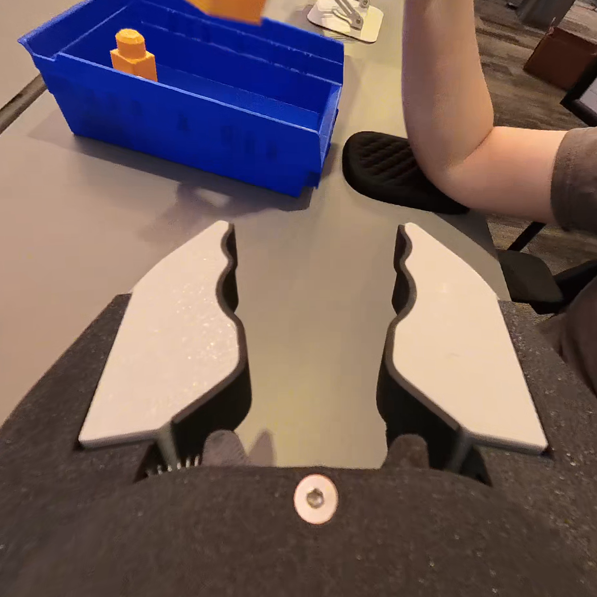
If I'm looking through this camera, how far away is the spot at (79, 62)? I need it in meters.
0.309 m

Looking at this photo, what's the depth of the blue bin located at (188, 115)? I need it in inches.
13.2 in

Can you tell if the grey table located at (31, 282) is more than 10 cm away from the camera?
yes

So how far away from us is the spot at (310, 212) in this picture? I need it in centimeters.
40.8 cm

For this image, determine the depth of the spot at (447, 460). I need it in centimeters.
7.0 cm

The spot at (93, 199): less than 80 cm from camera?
yes

